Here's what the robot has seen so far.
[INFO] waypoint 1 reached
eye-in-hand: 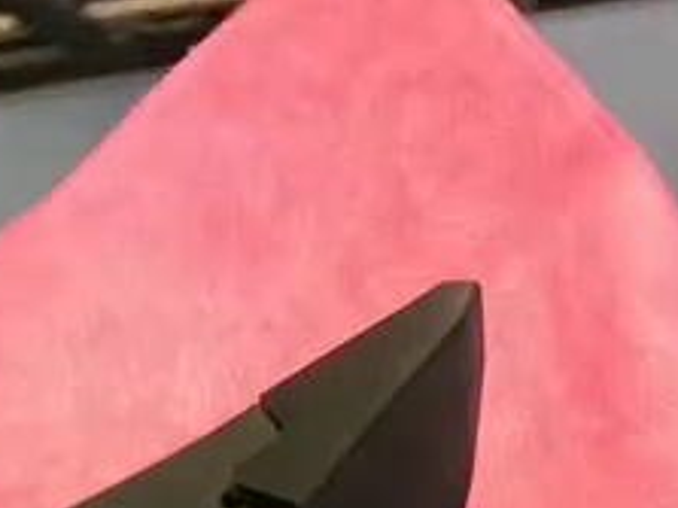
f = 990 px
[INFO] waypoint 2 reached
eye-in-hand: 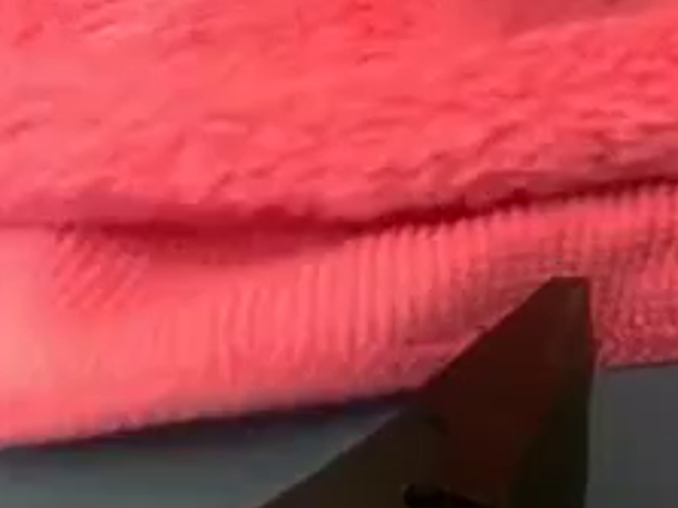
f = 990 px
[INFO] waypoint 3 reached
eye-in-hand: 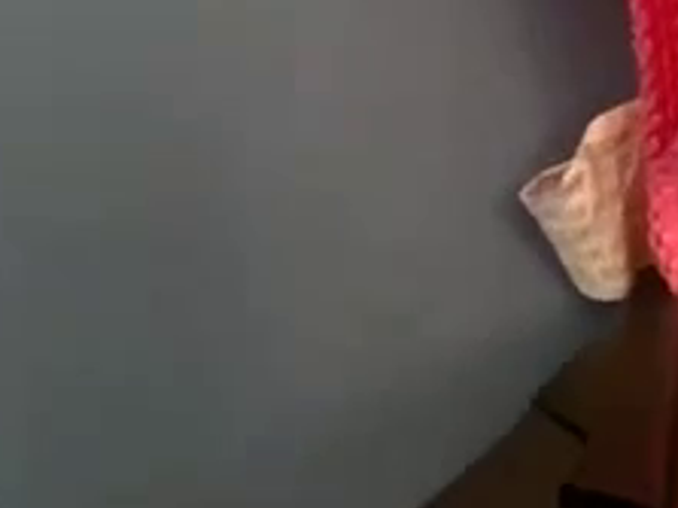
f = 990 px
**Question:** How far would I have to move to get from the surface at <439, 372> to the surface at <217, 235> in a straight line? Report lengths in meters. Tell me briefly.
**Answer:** Roughly 0.027 meters in a straight line.

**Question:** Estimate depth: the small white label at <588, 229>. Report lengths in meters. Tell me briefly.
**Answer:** The depth is 0.103 meters.

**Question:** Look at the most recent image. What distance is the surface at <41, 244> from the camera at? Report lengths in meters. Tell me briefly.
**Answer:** The surface at <41, 244> sits about 0.105 meters away.

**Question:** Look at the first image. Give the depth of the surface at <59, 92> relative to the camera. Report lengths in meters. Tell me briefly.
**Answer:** It's about 0.703 meters away.

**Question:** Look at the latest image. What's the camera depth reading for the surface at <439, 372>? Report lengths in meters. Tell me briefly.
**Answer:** Around 0.109 meters.

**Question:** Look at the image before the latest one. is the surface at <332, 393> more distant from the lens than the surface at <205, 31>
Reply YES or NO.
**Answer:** NO

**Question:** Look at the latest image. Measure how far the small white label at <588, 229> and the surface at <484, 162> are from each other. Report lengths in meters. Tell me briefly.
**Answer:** The distance is about 0.014 meters.

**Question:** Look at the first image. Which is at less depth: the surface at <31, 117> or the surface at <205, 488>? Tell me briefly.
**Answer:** It looks like the surface at <205, 488> is nearer.

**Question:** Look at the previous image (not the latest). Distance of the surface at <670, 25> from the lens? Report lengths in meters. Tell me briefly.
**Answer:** Close to 0.111 meters.

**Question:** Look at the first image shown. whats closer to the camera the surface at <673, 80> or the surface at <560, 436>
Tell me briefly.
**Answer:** The surface at <560, 436> is nearer the lens.

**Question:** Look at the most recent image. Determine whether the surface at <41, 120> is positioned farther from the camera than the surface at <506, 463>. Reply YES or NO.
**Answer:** YES

